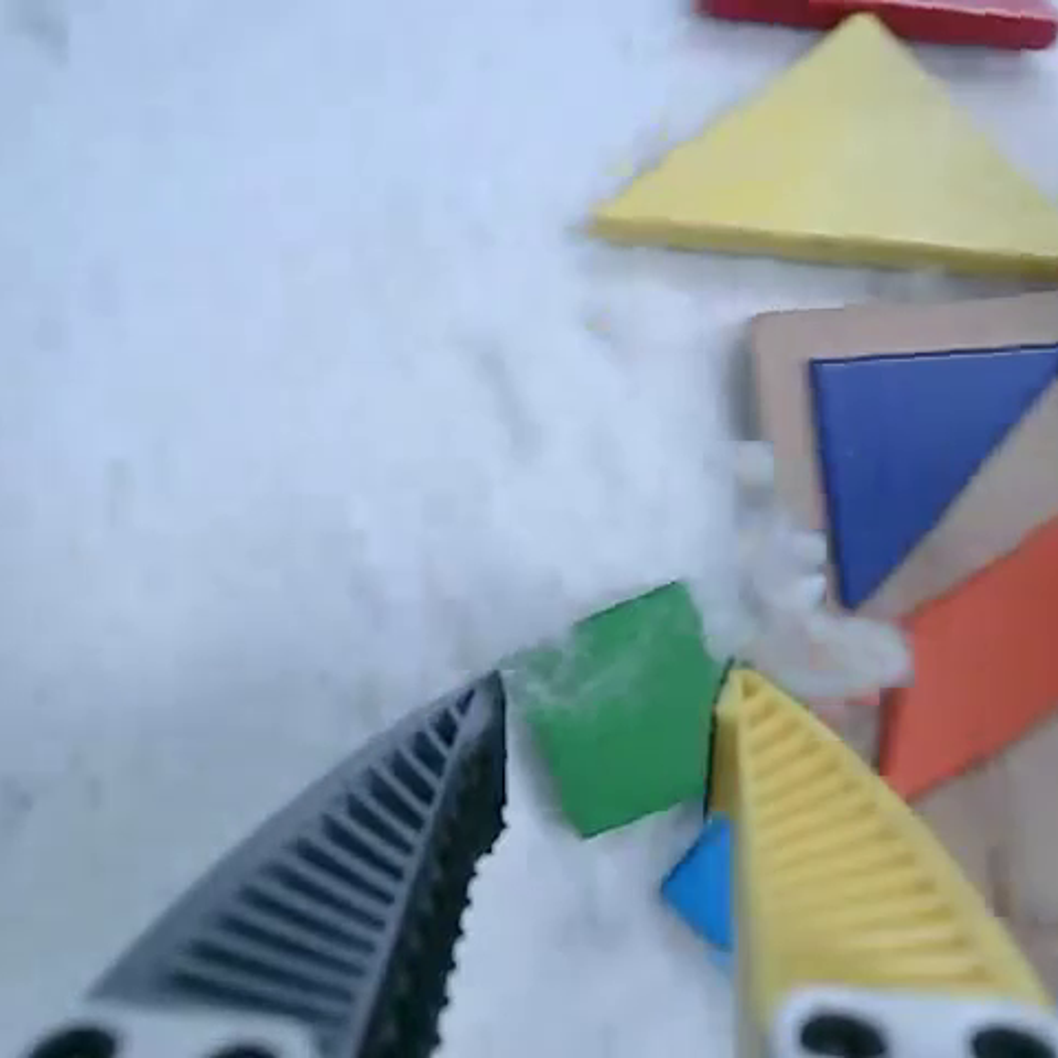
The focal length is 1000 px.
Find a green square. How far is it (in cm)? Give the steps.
Position in the image: (622, 706)
Opposite edges: (592, 615), (669, 807)
Span in the image = √((669 − 592)² + (807 − 615)²) = 207 px
Real span ≈ 3.4 cm
Depth = focal length × real span / span in the image = 1000 × 3.4 / 207 = 16.4 cm
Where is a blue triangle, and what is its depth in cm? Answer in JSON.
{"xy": [913, 441], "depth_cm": 17.3}
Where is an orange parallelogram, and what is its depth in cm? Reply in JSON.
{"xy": [1008, 640], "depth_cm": 17.2}
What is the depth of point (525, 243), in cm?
18.3
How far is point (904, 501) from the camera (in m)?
0.173
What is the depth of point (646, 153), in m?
0.183
